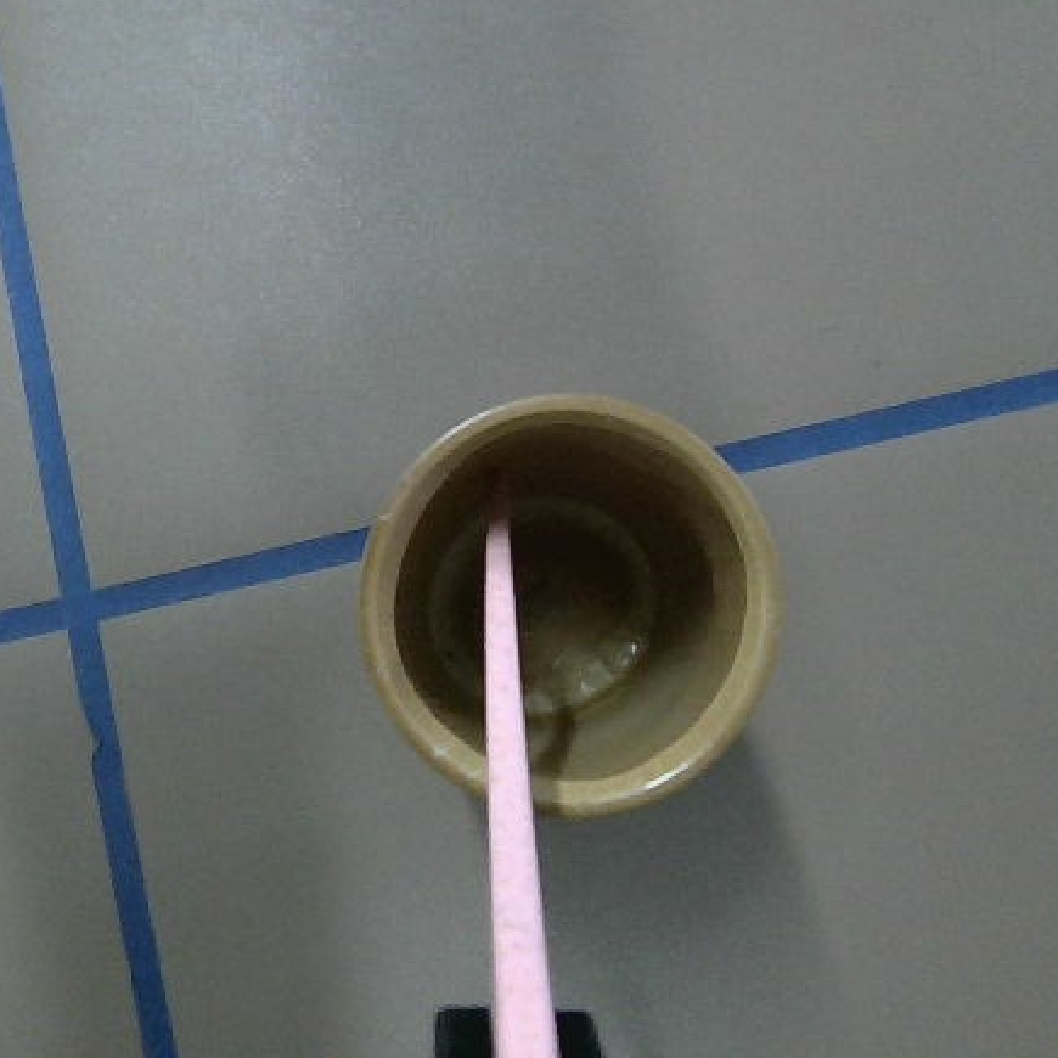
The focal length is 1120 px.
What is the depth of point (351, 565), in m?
0.350
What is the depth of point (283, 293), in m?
0.362
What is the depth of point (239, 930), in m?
0.339
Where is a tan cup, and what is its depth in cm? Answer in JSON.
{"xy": [645, 560], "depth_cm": 30.3}
